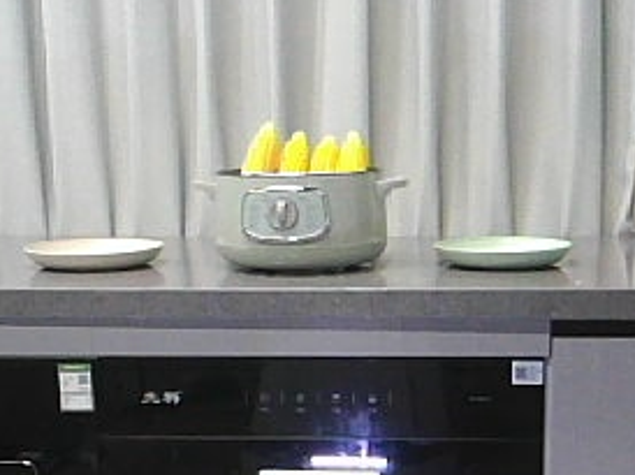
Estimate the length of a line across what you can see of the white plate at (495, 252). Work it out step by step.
True size ≈ 17.4 cm
Endpoints: (439, 252), (566, 252)
Apparent size = 566 - 439 = 127 px
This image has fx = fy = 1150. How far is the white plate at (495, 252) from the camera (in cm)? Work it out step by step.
Distance = focal length * true size / apparent size = 1150 * 17.4 / 127 = 157.6 cm
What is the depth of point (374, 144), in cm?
200.4
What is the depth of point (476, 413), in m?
1.463
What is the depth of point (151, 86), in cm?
199.8
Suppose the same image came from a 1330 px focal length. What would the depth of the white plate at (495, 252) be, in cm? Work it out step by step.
Distance = focal length * true size / apparent size = 1330 * 17.4 / 127 = 182.2 cm
